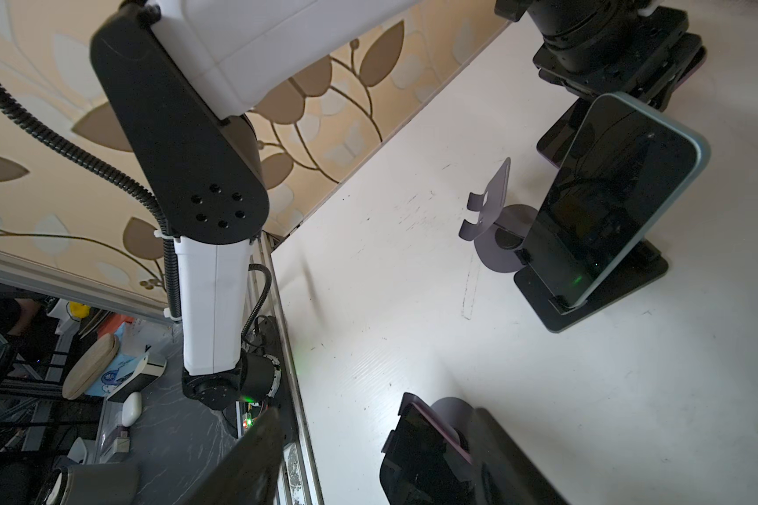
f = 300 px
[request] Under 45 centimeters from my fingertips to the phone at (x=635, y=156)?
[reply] yes
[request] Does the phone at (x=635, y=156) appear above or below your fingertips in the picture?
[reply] above
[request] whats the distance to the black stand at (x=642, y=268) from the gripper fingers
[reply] 30.5 centimeters
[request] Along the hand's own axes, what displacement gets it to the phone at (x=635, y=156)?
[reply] 15.4 centimeters to the right / 6.0 centimeters up / 11.9 centimeters forward
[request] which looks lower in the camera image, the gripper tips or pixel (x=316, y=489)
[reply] pixel (x=316, y=489)
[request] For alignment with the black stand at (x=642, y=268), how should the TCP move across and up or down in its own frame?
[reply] 24.5 centimeters to the right / 4.1 centimeters down
